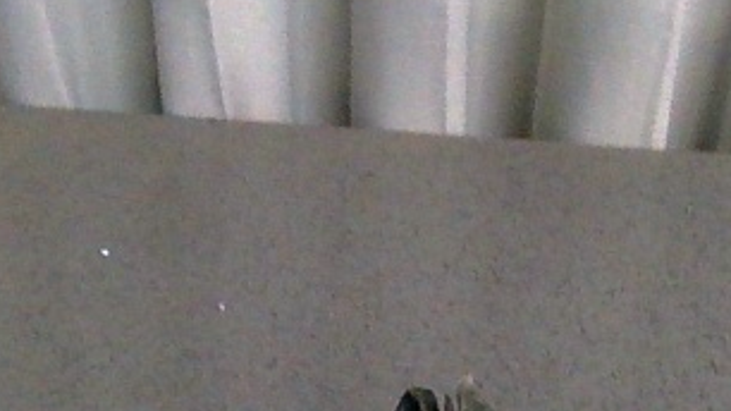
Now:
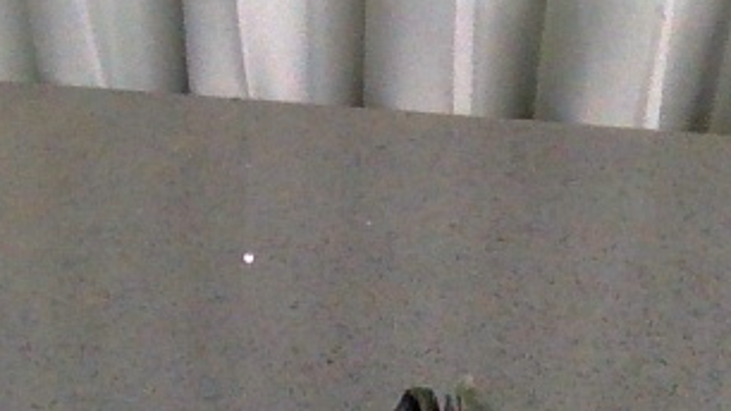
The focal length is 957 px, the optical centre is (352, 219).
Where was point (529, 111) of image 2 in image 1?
[527, 131]
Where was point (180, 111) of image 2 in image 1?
[153, 133]
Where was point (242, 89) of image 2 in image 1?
[218, 109]
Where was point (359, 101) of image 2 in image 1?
[345, 121]
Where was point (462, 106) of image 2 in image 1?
[454, 126]
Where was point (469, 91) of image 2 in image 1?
[462, 110]
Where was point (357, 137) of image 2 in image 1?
[342, 162]
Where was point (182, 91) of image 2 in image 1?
[155, 112]
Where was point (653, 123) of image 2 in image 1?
[660, 143]
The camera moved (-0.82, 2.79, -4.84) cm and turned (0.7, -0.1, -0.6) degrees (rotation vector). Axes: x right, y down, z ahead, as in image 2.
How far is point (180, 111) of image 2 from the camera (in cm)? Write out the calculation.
In image 1: (153, 133)
Lens distortion: small
With the camera's turn undone = (153, 133) rotated by (-0.7, 0.1, 0.6) degrees = (156, 143)
Disparity in y = 143 - 111 = 32 px
Pixels from centre = 143 - 219 = -76 px
Depth = (focal length · move down - pixels from centre · move ahead) / disparity = (957 · 2.79 - (-76) · (-4.84)) / 32 = (2670.03 - 367.84) / 32 = 2302.19 / 32 = 71.9 cm
